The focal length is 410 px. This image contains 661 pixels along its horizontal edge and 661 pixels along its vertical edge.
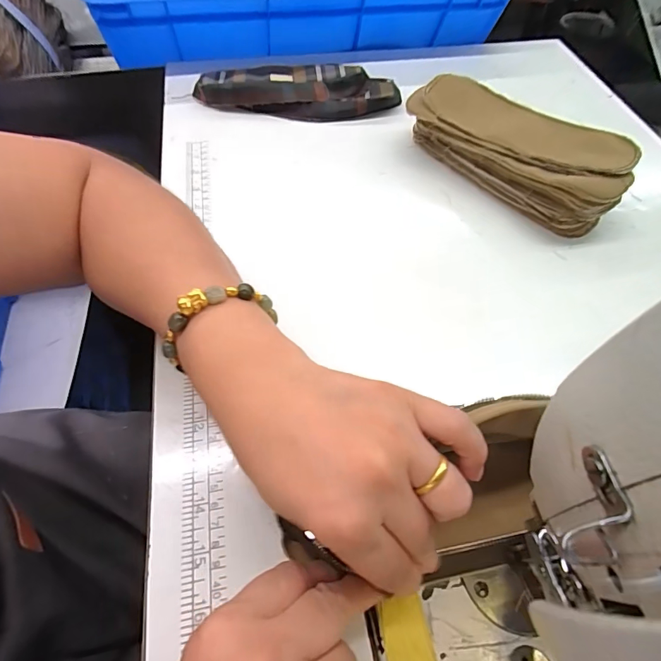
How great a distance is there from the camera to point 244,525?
234 mm

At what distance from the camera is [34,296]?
2.390 feet

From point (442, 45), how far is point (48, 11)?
1.815 feet

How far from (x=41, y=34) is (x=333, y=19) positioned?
0.39 metres

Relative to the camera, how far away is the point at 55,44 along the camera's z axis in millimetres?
570

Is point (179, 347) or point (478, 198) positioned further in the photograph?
point (478, 198)

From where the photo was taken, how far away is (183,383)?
277 mm

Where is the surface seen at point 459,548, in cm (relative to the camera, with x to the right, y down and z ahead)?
(7.2, 12.2, 22.8)

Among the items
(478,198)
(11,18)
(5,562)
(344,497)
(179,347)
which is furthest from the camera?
(11,18)

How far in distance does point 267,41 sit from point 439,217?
33.7 cm

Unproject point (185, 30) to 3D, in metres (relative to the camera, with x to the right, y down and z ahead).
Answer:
(-0.170, -0.351, 0.478)

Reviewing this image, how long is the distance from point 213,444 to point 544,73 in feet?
1.89

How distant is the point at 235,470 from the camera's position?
0.820ft

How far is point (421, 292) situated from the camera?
39.0cm

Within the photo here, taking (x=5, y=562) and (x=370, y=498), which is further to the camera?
(x=5, y=562)

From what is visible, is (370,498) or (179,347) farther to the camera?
(179,347)

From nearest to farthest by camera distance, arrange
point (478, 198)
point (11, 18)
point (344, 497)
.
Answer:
1. point (344, 497)
2. point (478, 198)
3. point (11, 18)

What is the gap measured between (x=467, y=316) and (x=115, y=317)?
37.28 inches

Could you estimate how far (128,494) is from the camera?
36.3 centimetres

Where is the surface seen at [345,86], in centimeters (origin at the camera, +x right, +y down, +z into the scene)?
(1.7, -26.7, 44.5)

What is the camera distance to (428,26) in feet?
1.72

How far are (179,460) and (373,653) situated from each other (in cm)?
14.9

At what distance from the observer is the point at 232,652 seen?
140mm
